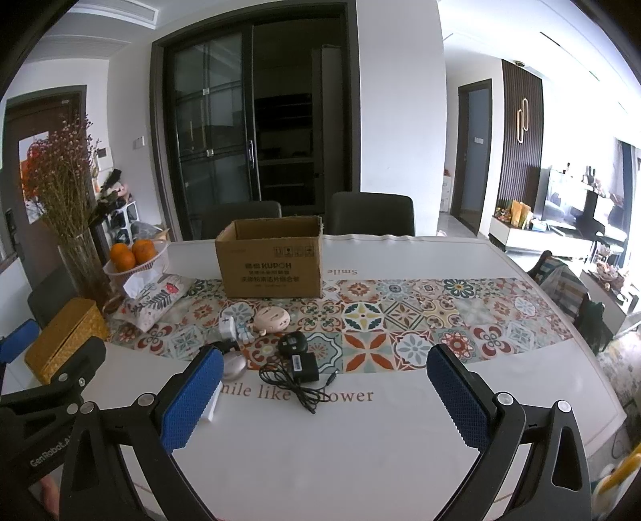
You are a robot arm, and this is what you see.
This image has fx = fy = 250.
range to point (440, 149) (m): 1.41
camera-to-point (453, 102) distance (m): 2.71
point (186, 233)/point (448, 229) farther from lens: point (448, 229)
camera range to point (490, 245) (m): 0.83
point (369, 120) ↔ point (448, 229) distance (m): 2.21
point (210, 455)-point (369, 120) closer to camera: point (210, 455)
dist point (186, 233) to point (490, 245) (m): 2.18
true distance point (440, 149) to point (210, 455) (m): 1.88
